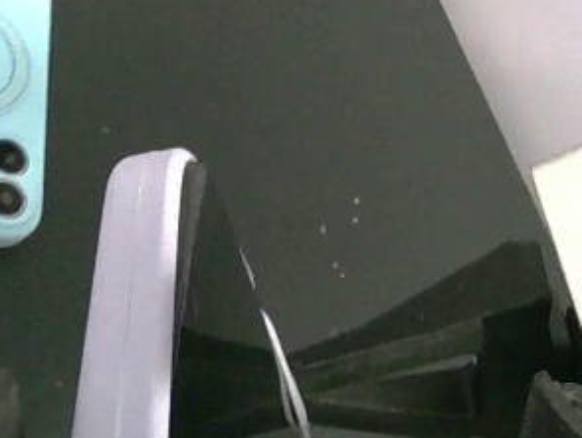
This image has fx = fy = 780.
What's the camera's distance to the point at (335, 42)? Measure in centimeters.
51.5 centimeters.
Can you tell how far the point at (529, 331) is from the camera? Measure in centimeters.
18.3 centimeters.
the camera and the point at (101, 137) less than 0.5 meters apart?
Yes.
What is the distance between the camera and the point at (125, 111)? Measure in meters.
0.365 meters.
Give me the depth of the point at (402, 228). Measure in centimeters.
48.5 centimeters.
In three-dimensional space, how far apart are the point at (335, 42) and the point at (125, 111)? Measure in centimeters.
19.7 centimeters.
